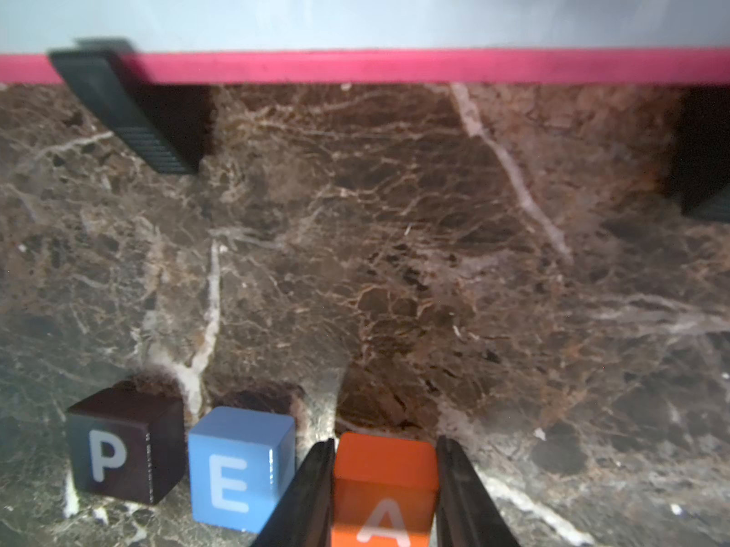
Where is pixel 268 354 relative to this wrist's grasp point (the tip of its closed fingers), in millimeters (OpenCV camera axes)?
(-38, -26, 12)

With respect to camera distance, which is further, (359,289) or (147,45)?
(359,289)

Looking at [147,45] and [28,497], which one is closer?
[147,45]

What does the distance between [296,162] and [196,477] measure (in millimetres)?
98

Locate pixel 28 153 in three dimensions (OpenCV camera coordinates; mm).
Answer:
(-113, -38, 111)

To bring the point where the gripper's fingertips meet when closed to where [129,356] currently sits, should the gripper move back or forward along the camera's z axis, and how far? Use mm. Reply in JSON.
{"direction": "forward", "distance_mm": 22}

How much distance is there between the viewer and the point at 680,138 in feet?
0.245

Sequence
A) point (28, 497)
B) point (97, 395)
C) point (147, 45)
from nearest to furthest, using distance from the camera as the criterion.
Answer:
point (147, 45) → point (97, 395) → point (28, 497)

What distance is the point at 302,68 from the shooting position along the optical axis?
67 millimetres

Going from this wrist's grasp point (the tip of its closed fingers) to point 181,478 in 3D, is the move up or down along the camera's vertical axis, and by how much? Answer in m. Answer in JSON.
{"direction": "down", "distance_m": 0.019}

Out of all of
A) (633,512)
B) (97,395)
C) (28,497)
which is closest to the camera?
(633,512)

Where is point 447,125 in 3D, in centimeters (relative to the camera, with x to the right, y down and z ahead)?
(2.3, -3.8, 8.5)

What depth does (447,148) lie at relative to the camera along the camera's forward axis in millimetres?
85

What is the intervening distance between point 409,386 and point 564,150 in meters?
0.078

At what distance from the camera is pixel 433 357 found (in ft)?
0.313

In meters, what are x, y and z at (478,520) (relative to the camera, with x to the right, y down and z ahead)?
(0.023, 0.047, 0.061)

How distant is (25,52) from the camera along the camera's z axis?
7.4 cm

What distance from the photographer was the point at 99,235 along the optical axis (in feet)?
0.363

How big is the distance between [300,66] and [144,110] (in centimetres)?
3.8

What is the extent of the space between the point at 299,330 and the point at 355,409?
0.101 feet

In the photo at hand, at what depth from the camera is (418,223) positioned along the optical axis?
0.090 meters

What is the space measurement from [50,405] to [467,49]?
18.2cm

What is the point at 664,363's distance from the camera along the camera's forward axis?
0.273 feet

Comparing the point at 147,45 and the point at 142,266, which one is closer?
the point at 147,45

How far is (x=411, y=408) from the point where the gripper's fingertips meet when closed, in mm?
15

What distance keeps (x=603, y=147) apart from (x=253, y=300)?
4.34 inches

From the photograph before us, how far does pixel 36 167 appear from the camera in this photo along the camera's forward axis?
0.111 metres
